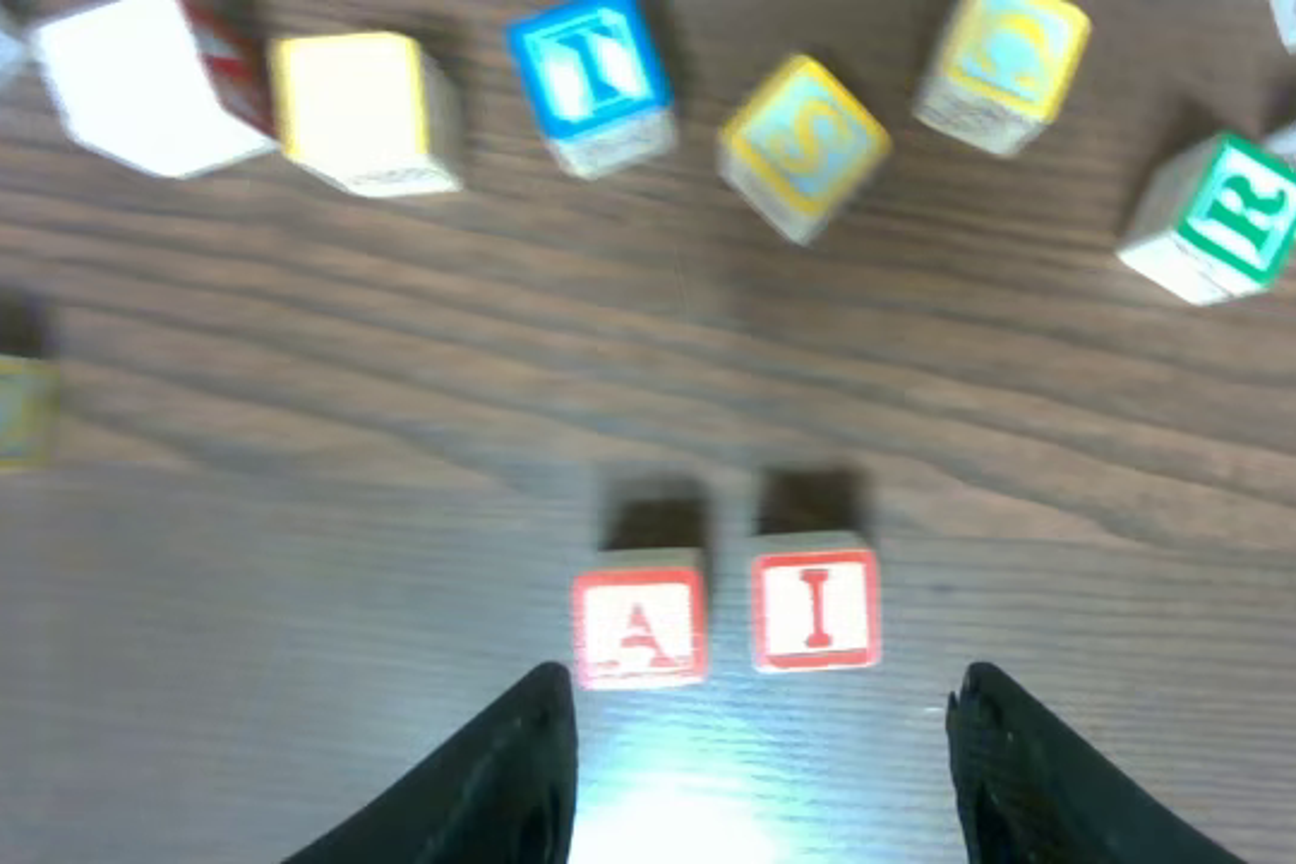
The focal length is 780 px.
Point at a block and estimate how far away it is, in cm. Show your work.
Location: (802, 142)
Edges: (749, 102), (853, 196)
Apparent span = √((853 - 749)² + (196 - 102)²) = 140 px
Real span ≈ 3.4 cm
Depth = focal length · real span / apparent span = 780 · 3.4 / 140 = 18.9 cm
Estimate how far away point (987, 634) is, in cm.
22.7
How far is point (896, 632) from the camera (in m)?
0.226
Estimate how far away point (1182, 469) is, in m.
0.228
